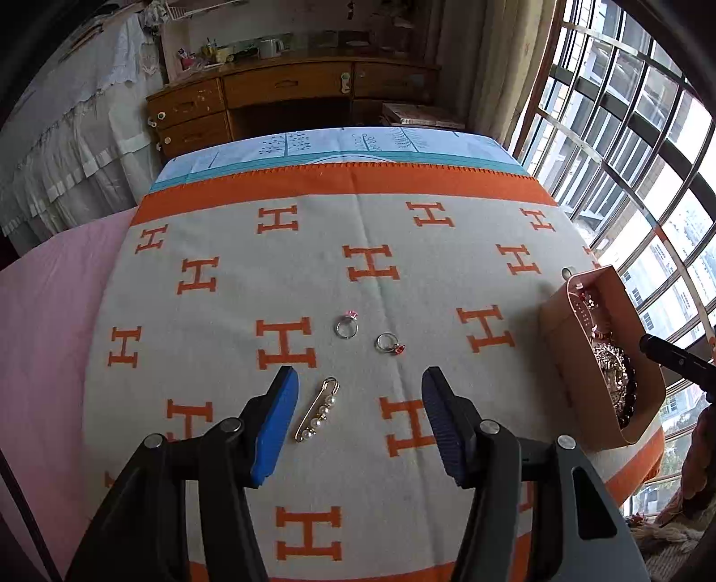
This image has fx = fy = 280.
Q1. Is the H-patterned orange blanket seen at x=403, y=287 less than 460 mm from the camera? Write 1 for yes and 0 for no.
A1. 1

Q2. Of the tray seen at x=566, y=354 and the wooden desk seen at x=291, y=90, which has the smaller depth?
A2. tray

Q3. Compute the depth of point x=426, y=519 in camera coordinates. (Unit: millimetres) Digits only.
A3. 144

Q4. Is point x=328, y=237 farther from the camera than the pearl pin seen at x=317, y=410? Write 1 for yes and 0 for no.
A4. 1

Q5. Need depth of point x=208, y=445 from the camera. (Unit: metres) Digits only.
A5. 0.064

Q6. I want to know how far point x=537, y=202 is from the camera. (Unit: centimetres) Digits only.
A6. 33.9

